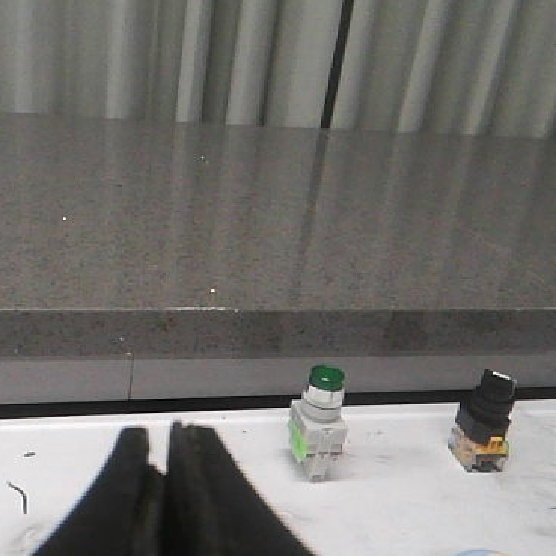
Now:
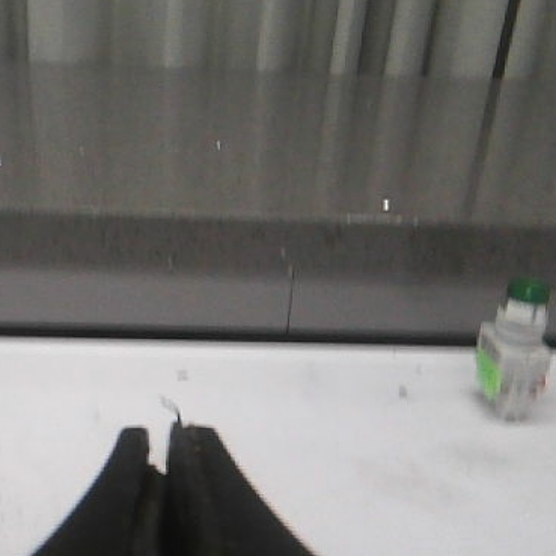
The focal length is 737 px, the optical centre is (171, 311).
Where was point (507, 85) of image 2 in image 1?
[332, 138]
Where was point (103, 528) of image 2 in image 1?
on the gripper
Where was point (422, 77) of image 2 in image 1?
[259, 127]
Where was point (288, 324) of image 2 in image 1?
[129, 396]
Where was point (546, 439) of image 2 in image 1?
[344, 499]
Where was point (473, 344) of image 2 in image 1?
[287, 410]
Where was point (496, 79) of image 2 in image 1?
[324, 129]
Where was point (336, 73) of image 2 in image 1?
[181, 121]
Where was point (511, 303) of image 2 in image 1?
[312, 389]
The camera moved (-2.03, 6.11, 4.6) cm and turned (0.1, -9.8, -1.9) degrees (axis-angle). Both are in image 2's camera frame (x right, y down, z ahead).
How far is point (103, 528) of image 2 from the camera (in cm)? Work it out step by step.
Same point in image 1: it moves with the camera, so can't triangulate
Estimated depth ≈ 8.7 cm
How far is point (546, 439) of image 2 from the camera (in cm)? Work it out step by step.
Same point in image 1: (344, 499)
Lens distortion: small
Without the rotation = (344, 499) rotated by (-0.1, 9.8, 1.9) degrees = (477, 519)
Disparity in y = 519 - 439 = 80 px
Pixels from centre = 519 - 311 = 208 px
Depth = (focal length × move down - pixels from centre × move ahead) / disparity = (737 × 6.11 - 208 × 4.6) / 80 = (4503.07 - 956.8) / 80 = 3546.27 / 80 = 44.3 cm
